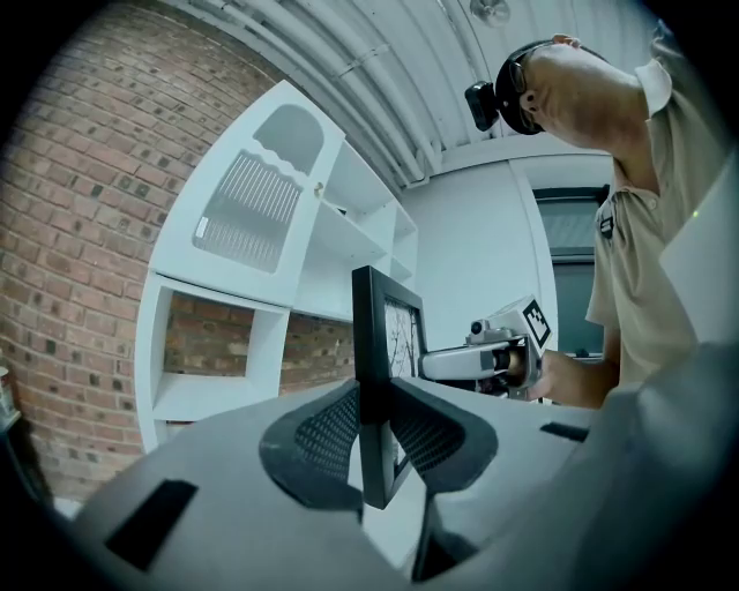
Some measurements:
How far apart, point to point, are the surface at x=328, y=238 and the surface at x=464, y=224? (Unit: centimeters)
roughly 109.1 cm

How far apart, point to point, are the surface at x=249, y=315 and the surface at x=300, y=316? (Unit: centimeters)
roughly 22.8 cm

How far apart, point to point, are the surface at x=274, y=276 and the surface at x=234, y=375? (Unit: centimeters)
roughly 47.2 cm

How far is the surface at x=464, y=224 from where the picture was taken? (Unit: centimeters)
roughly 121.2 cm

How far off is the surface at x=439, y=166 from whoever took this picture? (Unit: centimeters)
roughly 119.0 cm

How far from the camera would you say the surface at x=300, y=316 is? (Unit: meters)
roughly 0.759 m

